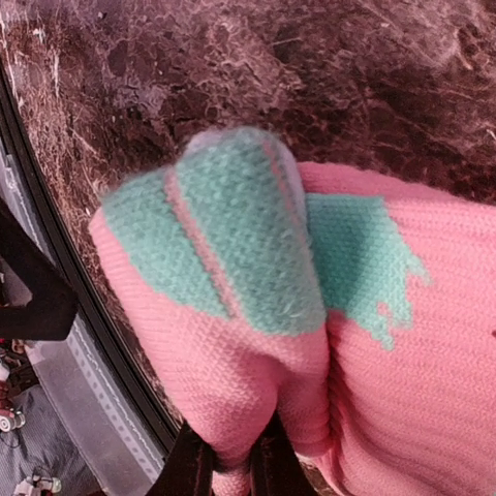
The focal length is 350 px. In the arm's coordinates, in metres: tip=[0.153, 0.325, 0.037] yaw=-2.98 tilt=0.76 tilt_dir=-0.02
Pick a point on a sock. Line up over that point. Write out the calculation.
Sock: pixel (202, 240)
Spot straight below the gripper: (287, 382)
Error right in the image ≈ 0.012 m, after correcting for the viewing angle (in raw pixels, the point is left of the landing spot)
Error up in the image ≈ 0.063 m
Image right, in the arm's axes = (cos(yaw), sin(yaw)) = (cos(-2.98), sin(-2.98)) = (-0.987, -0.161)
Image up, in the arm's axes = (-sin(yaw), cos(yaw)) = (0.161, -0.987)
Move = error right * image right + error up * image up = 0.012 * (-0.987, -0.161) + 0.063 * (0.161, -0.987) = (-0.002, -0.064) m
New position = tip + move = (0.153, 0.325) + (-0.002, -0.064) = (0.151, 0.261) m
Length of the move = sqrt((-0.002)^2 + (-0.064)^2) = 0.064 m
Lined up to begin with (within 0.02 m)? 0.064 >= 0.02, so no
